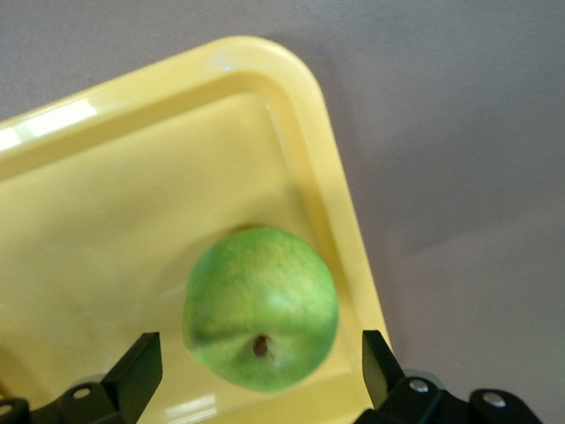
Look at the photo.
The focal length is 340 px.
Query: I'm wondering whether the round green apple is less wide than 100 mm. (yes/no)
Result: Yes.
